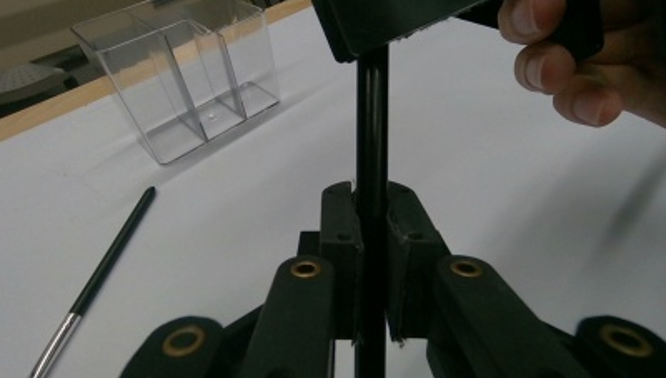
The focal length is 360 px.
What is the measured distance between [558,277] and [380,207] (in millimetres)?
180

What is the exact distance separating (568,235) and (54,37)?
1.506 metres

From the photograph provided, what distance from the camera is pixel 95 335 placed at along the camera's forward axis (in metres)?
0.203

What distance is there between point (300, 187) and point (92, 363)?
6.44 inches

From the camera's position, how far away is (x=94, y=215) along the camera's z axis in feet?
0.874

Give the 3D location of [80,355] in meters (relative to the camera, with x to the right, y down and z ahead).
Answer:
(-0.139, 0.092, 0.196)

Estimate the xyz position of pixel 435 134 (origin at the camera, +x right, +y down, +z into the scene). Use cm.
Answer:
(8.5, -4.6, 30.3)

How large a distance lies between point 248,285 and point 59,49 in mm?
1402

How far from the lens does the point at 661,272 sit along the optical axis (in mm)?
205

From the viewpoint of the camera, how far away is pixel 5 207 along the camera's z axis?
279mm

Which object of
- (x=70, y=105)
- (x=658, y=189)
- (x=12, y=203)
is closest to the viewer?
(x=658, y=189)

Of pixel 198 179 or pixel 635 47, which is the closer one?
pixel 635 47

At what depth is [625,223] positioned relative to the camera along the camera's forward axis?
0.228 m

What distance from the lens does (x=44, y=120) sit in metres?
0.391

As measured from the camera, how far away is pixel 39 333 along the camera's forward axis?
206 mm

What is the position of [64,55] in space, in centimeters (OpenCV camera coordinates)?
(-132.6, -65.7, 175.4)

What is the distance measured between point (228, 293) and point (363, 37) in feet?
0.610

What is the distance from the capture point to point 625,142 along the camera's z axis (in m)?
0.278

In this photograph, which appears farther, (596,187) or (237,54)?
(237,54)

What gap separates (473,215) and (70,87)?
1953mm

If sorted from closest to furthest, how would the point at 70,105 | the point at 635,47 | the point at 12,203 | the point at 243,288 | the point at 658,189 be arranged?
the point at 635,47 < the point at 243,288 < the point at 658,189 < the point at 12,203 < the point at 70,105

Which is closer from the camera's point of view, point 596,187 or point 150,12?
point 596,187

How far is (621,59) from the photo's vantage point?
163 millimetres
